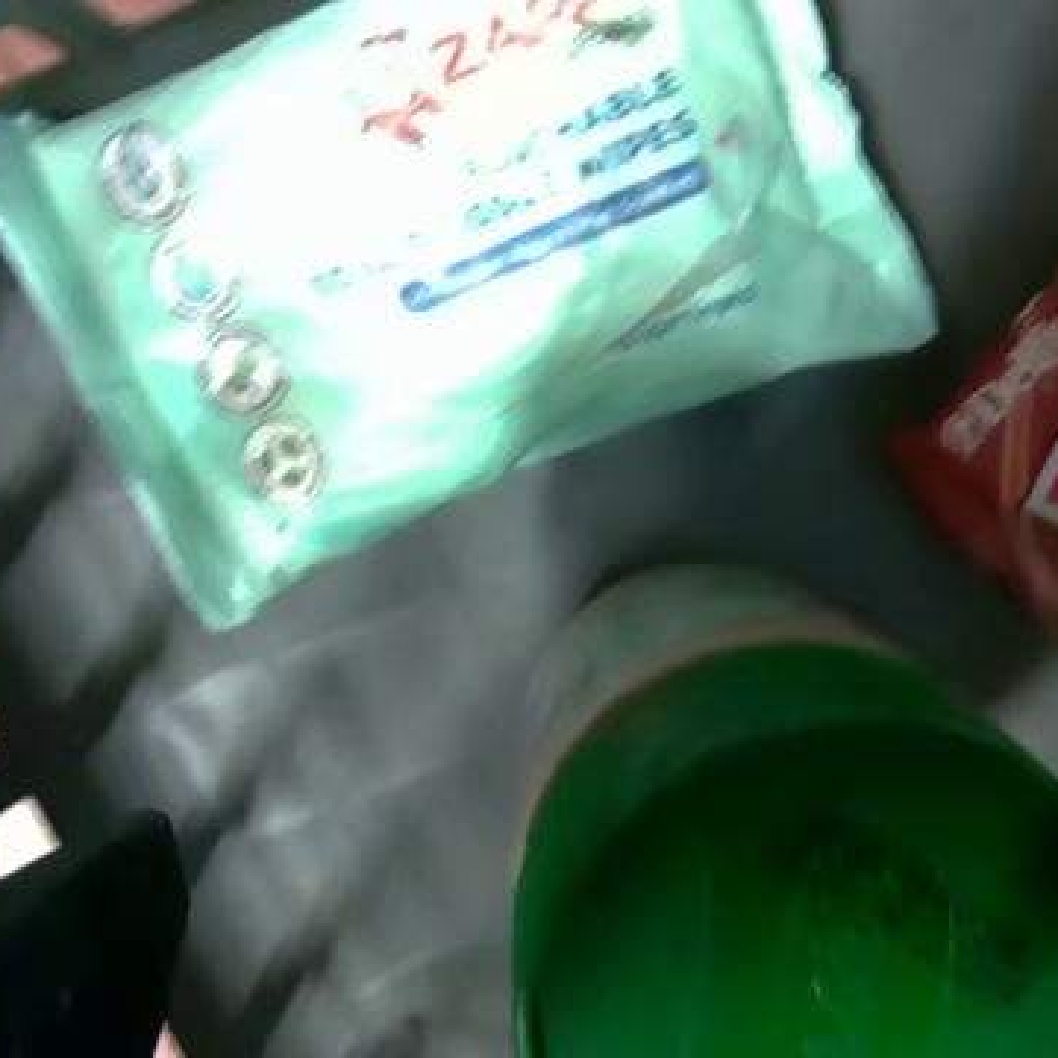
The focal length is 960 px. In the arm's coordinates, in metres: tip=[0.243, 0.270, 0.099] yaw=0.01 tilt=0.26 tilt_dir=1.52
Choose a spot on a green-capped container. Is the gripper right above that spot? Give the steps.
Green-capped container: at (812, 865)
Spot straight below the gripper: (617, 867)
Gap right in the image: about 0.017 m
Gap up in the image: about 0.006 m
Image right, in the arm's axes = (cos(yaw), sin(yaw)) = (cos(0.01), sin(0.01)) = (1.000, 0.010)
Image up, in the arm's axes = (-sin(yaw), cos(yaw)) = (-0.010, 1.000)
Move = gap right * image right + gap up * image up = 0.017 * (1.000, 0.010) + 0.006 * (-0.010, 1.000) = (0.017, 0.006) m
New position = tip + move = (0.243, 0.270) + (0.017, 0.006) = (0.260, 0.276) m
Distance to move = sqrt(0.017^2 + 0.006^2) = 0.018 m
Lined up (within 0.02 m)? 0.018 < 0.02, so yes
